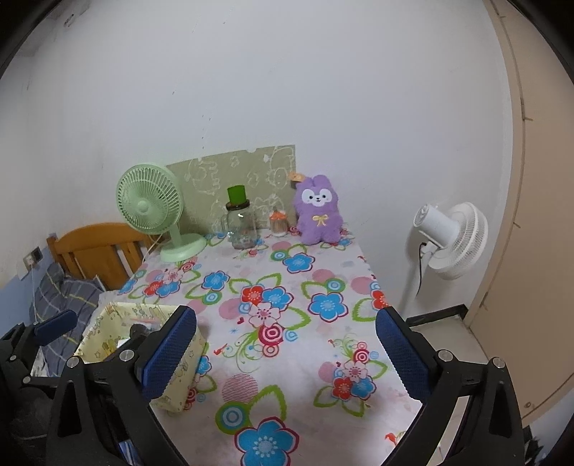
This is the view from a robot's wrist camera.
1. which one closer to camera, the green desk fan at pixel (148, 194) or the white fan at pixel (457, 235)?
The green desk fan is nearer.
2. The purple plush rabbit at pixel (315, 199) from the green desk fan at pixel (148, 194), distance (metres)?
0.478 m
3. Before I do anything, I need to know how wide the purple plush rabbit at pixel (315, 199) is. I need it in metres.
It's about 0.125 m across.
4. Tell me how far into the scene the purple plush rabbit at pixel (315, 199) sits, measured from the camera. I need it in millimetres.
Roughly 646 mm.
